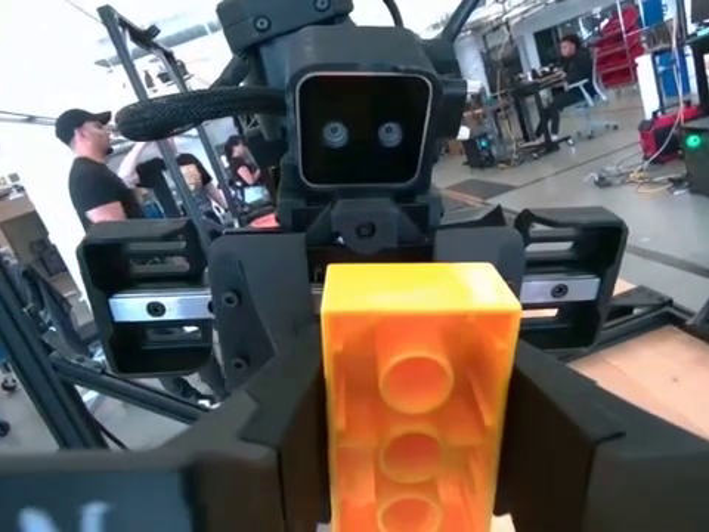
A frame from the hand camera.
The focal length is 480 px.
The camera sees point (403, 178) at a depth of 17.2 centimetres.
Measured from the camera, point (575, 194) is 402.5 centimetres away.
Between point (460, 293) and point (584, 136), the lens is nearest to point (460, 293).
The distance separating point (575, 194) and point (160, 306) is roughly 435.9 centimetres.
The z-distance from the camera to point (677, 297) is 217.6 centimetres.
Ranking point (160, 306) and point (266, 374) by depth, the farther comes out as point (160, 306).
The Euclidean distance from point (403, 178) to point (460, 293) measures 9.7 centimetres.
